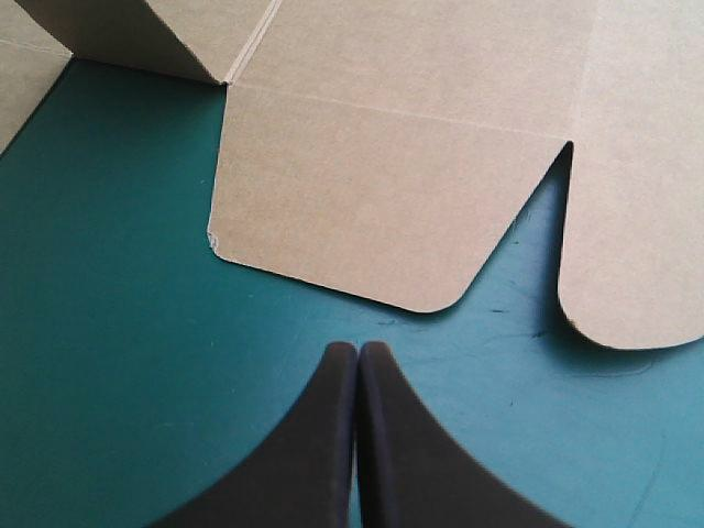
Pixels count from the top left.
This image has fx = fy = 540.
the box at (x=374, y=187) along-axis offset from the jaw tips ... 6 in.
